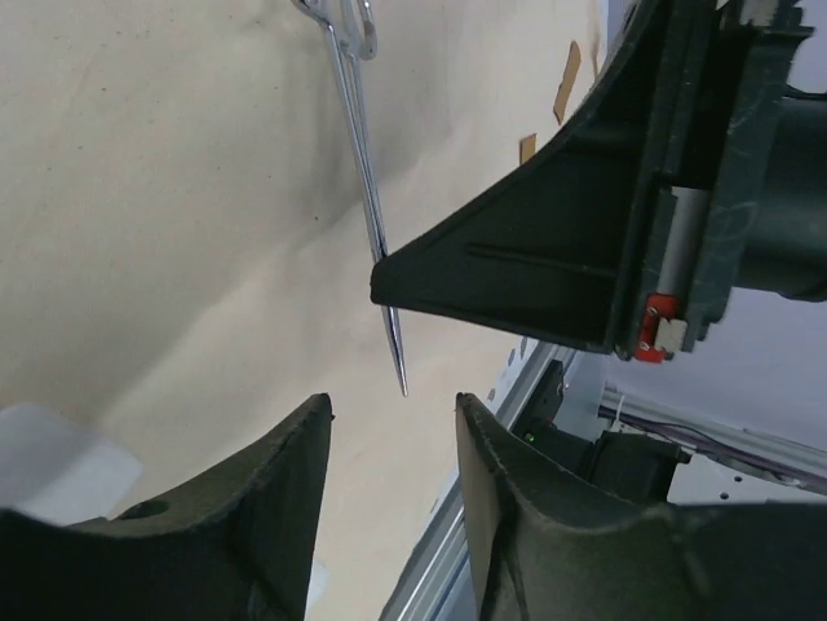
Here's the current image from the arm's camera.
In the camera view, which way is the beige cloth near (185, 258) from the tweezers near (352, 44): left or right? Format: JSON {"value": "left"}
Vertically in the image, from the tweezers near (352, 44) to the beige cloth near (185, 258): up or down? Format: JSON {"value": "down"}
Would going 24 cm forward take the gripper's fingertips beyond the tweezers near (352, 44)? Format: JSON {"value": true}
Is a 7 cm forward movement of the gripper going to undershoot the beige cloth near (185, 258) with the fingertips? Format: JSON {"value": false}
